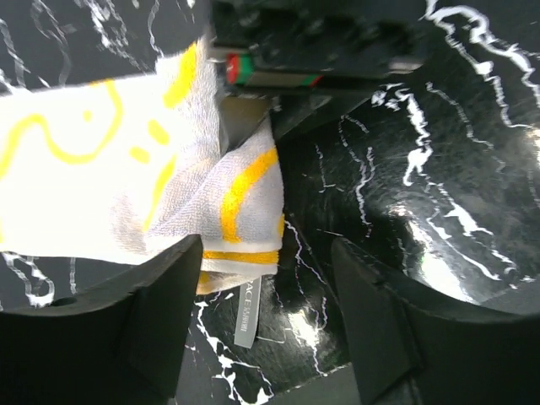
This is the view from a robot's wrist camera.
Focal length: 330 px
the towel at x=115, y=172 offset from the gripper tips along pointing direction (m) = 0.083
the towel lateral side vs the fingertips = left
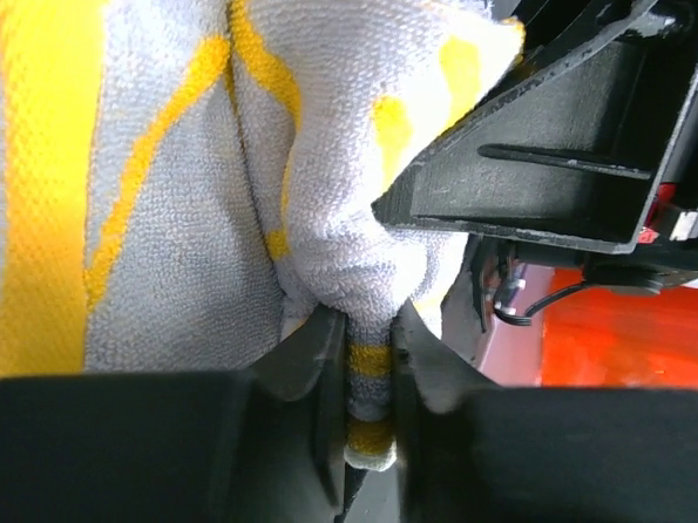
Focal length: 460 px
the towel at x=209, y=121 offset from the gripper tips along pointing direction (m) = 0.018
the towel lateral side vs the fingertips = left
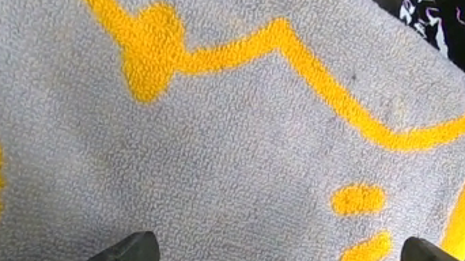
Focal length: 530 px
the towel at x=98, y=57 offset from the gripper tips along pointing direction (m) = 0.034
the towel lateral side vs the fingertips = left
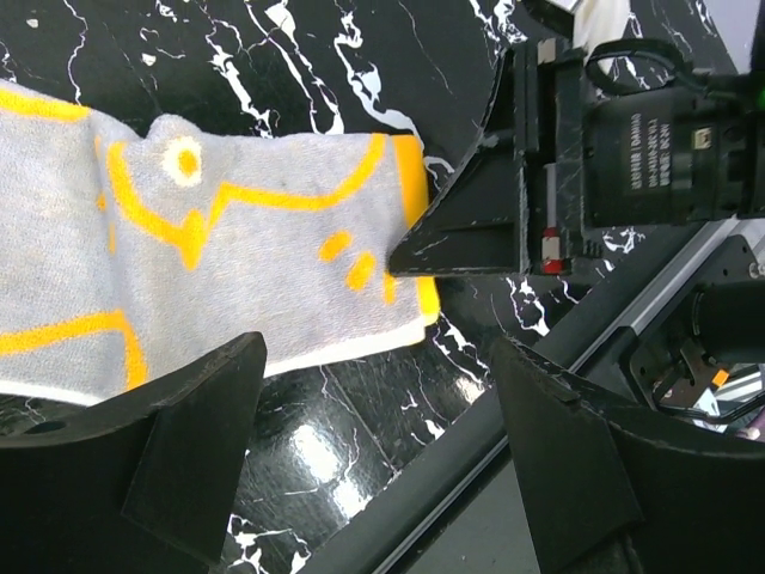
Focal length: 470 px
the towel at x=176, y=239 offset from the gripper tips along pointing direction (m) = 0.077
the towel at x=176, y=239 lateral side vs the fingertips = left
